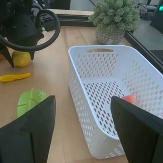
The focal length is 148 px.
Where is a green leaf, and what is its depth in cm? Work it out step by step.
Pixel: (31, 102)
Edges: (17, 108), (41, 90)
Span in the image = √((41 - 17)² + (108 - 90)²) = 30 px
Real span ≈ 5.1 cm
Distance from the camera = focal length · real span / span in the image = 148 · 5.1 / 30 = 25.2 cm
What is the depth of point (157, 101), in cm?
26.5
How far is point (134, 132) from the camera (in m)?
0.078
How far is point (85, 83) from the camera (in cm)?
33.8
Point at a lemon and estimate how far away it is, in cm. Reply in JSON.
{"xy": [21, 58], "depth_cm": 34.2}
